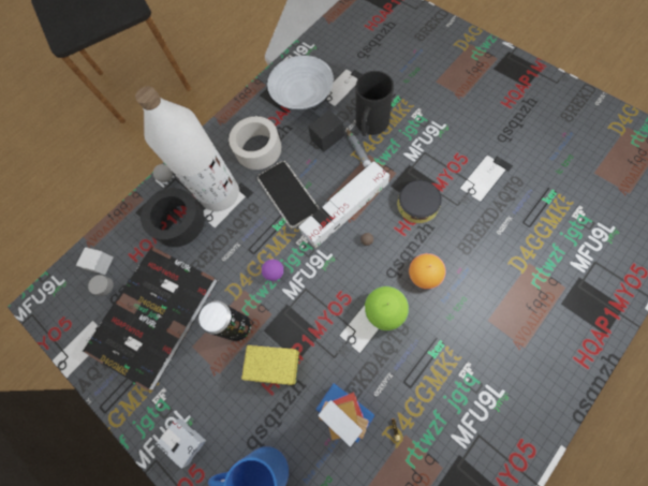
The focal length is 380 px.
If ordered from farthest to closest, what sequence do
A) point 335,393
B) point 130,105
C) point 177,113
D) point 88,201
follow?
1. point 130,105
2. point 88,201
3. point 335,393
4. point 177,113

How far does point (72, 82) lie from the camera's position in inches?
84.26

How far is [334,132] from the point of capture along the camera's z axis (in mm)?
825

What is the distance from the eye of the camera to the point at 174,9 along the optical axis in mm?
2269

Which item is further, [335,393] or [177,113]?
[335,393]

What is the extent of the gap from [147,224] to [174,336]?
23.1 centimetres

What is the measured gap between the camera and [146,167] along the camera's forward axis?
190.8 centimetres

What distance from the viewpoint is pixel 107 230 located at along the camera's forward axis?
839 millimetres

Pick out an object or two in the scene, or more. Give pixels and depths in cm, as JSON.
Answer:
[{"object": "cylinder", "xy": [100, 285], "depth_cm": 77.5}, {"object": "mug", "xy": [371, 108], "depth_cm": 78.0}, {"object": "can", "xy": [223, 321], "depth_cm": 61.3}, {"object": "cube", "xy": [94, 261], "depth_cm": 77.3}]

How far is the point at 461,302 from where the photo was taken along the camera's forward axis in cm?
72.2

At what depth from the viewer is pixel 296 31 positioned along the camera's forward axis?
4.968 feet

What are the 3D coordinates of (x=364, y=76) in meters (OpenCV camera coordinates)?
(0.083, -0.344, 0.789)

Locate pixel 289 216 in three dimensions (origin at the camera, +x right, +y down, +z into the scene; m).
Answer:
(-0.073, -0.056, 0.804)

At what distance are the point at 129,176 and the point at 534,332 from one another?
1870mm

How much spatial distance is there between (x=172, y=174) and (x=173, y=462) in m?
0.569

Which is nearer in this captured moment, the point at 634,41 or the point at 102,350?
the point at 102,350

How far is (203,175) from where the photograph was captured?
697 millimetres

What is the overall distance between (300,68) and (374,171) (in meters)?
0.344
